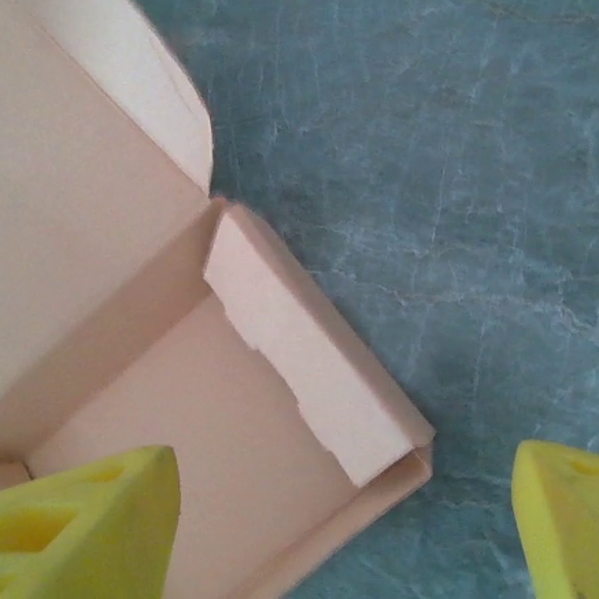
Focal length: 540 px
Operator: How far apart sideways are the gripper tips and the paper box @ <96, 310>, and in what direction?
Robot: For the paper box @ <96, 310>: 0.087 m left.
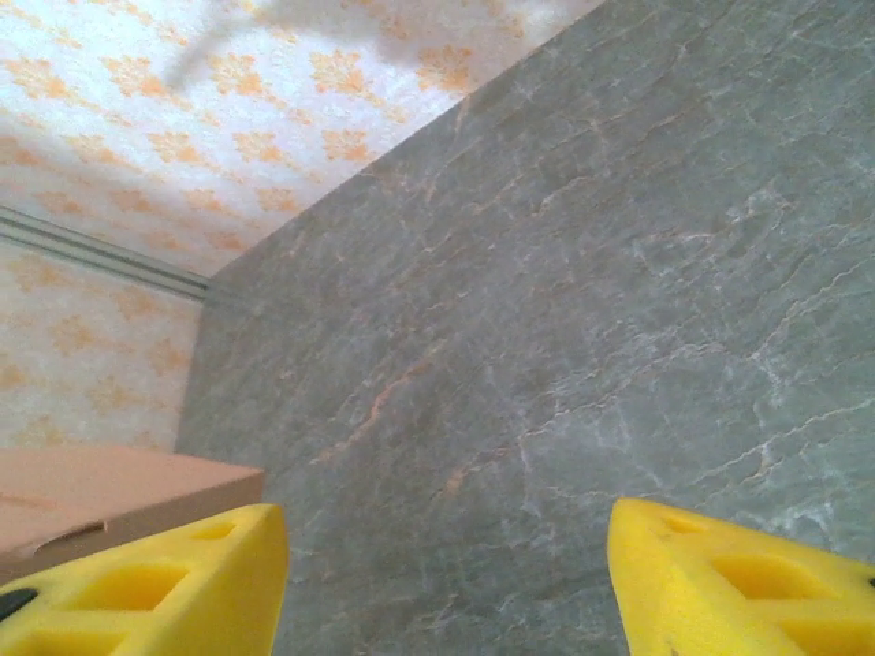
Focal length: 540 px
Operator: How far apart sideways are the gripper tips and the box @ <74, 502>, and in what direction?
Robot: For the box @ <74, 502>: 0.124 m left.
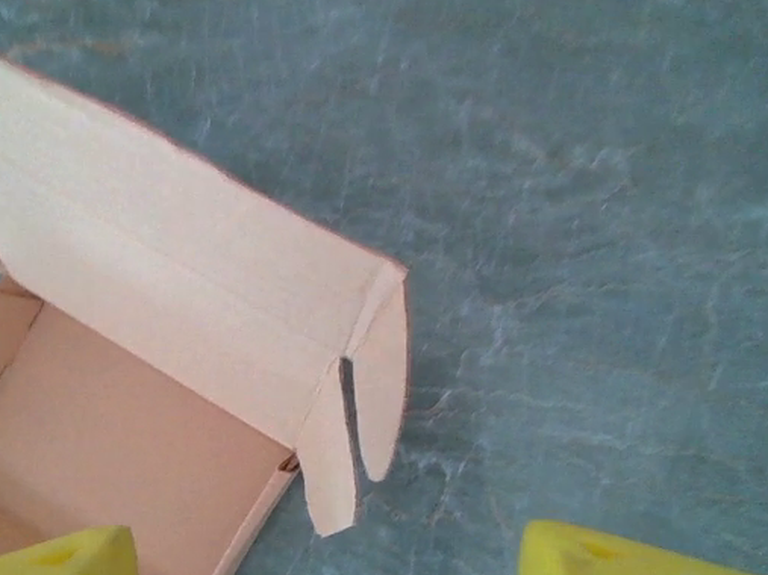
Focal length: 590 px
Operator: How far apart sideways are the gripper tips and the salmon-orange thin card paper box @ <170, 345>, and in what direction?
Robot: For the salmon-orange thin card paper box @ <170, 345>: 0.052 m left.
